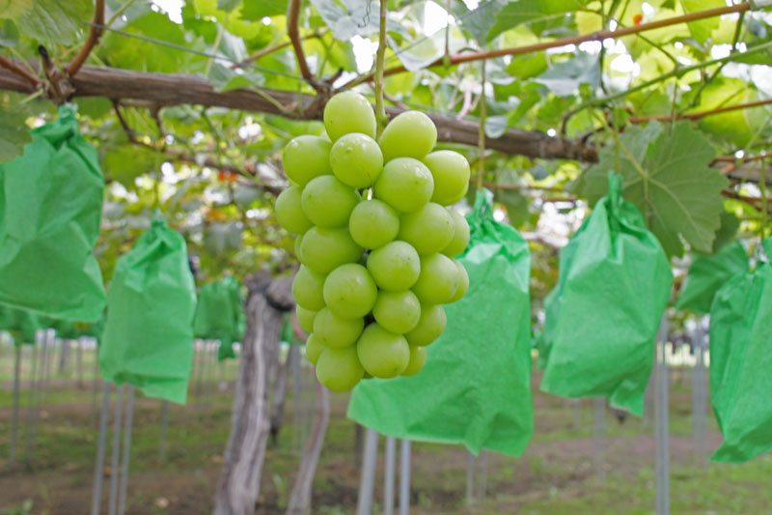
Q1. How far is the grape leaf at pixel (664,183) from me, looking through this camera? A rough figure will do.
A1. It's roughly 36 inches from the lens.

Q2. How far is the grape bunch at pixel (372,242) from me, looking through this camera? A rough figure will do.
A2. It's roughly 21 inches from the lens.

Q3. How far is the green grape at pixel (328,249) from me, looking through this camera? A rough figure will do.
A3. It's roughly 22 inches from the lens.

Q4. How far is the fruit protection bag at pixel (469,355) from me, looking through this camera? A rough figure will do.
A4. It's roughly 30 inches from the lens.

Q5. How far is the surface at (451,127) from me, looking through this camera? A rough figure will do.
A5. It's roughly 40 inches from the lens.

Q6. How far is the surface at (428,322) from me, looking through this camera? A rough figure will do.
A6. It's roughly 23 inches from the lens.

